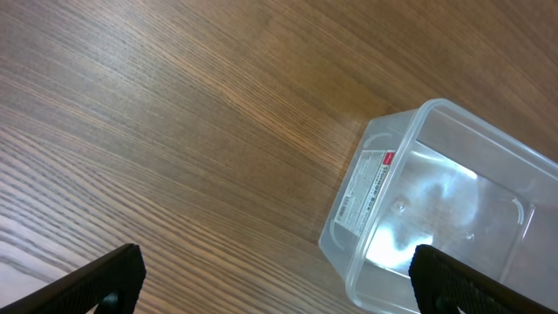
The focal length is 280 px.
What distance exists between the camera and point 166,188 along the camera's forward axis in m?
0.279

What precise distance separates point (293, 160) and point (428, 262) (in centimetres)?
22.6

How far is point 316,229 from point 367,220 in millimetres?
99

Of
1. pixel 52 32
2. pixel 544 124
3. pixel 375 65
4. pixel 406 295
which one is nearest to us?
pixel 52 32

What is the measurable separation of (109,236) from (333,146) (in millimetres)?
246

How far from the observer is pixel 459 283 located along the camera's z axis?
7.1cm

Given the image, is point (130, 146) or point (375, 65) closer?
point (130, 146)

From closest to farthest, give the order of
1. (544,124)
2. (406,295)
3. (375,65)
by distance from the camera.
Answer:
(375,65) → (406,295) → (544,124)

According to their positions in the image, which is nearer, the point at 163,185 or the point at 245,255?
the point at 163,185

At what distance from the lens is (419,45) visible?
0.334 metres

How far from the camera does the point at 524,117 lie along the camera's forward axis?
0.380 m

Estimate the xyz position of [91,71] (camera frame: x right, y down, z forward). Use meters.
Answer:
(-0.172, -0.079, 0.256)

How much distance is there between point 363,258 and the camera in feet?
0.732

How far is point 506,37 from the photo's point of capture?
36.3cm

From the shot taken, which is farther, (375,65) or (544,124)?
(544,124)

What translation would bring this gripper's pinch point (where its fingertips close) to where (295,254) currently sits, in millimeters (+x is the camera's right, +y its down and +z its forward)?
(19, 74, 221)

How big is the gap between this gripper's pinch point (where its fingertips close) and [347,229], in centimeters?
18.1

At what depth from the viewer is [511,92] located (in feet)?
1.220

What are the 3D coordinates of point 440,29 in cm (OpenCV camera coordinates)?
(19.5, -15.6, 33.9)

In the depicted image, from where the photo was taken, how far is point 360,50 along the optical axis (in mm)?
317

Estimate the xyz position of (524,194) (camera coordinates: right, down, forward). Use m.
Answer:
(0.340, 0.050, 0.389)

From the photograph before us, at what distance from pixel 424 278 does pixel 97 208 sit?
0.924 feet

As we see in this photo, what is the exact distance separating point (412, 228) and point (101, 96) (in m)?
0.372

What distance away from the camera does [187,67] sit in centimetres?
27.5

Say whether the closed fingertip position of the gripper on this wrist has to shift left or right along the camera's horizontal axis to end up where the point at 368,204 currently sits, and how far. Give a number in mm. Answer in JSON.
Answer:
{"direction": "right", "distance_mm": 76}

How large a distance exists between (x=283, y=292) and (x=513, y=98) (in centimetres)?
38.9

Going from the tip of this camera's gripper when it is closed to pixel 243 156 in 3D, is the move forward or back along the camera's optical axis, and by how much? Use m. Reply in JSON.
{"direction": "forward", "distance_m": 0.199}
